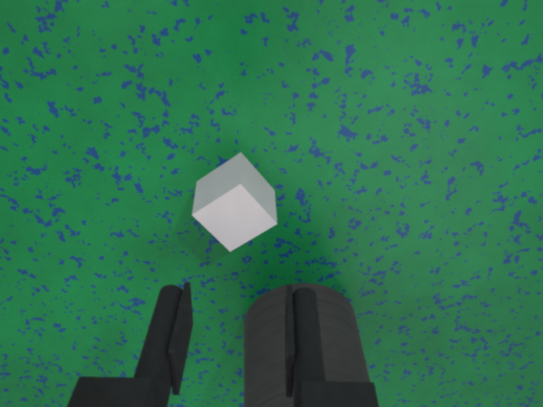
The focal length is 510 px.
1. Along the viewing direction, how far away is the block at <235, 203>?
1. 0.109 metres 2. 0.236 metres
2
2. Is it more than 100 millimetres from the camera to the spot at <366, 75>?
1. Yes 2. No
1
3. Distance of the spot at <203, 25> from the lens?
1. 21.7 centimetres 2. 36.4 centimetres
1
